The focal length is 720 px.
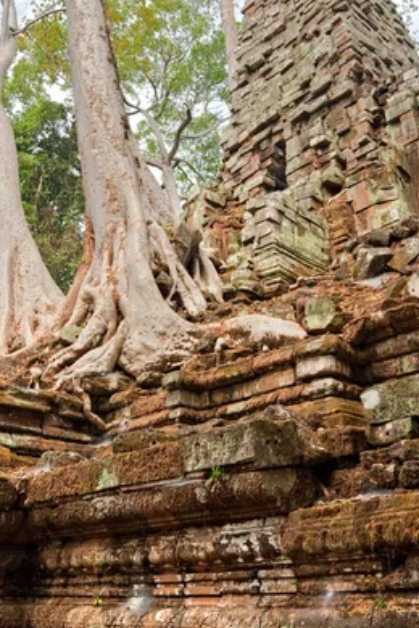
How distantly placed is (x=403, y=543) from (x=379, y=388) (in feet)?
3.54

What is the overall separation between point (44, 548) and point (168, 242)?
13.3 ft

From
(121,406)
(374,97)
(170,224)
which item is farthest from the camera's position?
(170,224)

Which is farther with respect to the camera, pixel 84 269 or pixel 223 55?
pixel 223 55

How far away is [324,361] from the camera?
10.2ft

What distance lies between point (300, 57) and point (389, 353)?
7.66 metres

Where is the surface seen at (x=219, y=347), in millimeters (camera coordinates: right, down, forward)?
(61, 192, 4290)

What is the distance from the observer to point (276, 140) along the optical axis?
9750mm

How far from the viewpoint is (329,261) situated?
8.07 meters

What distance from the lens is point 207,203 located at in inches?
370

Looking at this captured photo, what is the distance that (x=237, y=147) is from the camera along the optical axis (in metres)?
10.3

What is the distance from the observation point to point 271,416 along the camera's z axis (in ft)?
8.95

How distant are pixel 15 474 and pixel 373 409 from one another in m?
1.66

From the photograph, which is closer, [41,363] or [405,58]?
[41,363]

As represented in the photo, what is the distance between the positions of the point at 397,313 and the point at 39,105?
14.8 metres

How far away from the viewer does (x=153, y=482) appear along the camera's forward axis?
2.64m

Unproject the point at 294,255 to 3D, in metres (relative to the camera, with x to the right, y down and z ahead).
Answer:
(0.90, -0.63, 7.61)

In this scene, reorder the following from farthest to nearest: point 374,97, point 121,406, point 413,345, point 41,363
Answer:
point 374,97, point 41,363, point 121,406, point 413,345

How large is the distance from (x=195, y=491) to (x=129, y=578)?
57cm

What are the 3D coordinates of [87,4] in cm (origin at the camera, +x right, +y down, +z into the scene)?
(-141, -359, 805)

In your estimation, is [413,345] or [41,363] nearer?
[413,345]

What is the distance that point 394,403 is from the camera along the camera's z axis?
8.62ft

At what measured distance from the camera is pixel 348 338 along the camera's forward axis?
3.23 metres
